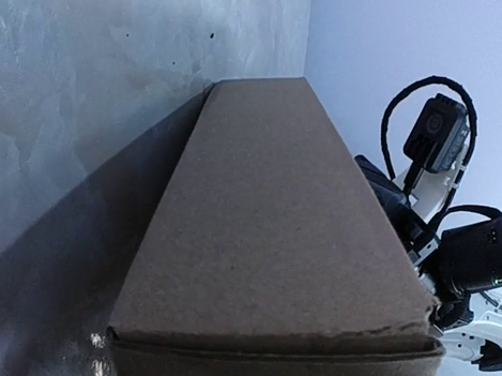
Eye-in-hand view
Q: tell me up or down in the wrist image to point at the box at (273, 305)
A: up
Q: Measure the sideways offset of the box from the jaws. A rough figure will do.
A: 1 millimeter to the right
